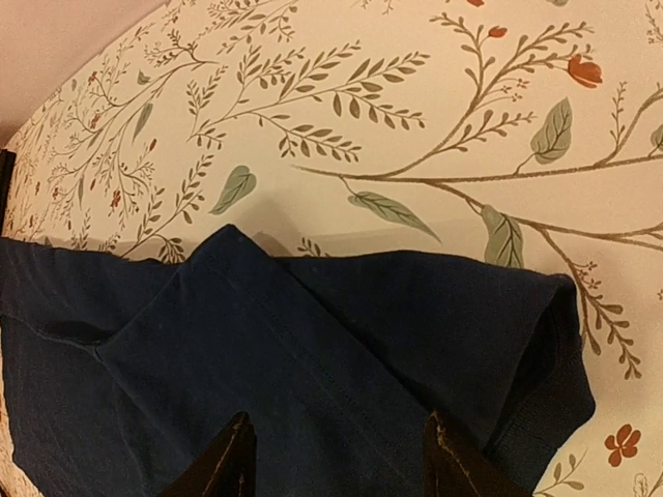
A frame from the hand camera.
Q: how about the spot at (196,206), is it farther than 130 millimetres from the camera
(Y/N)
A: Y
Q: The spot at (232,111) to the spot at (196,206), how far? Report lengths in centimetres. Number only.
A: 5.6
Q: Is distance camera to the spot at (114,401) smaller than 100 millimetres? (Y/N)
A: N
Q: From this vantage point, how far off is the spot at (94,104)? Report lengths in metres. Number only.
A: 0.265
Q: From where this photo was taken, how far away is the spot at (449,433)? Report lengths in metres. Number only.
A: 0.075
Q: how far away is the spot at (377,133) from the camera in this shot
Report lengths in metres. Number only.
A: 0.144
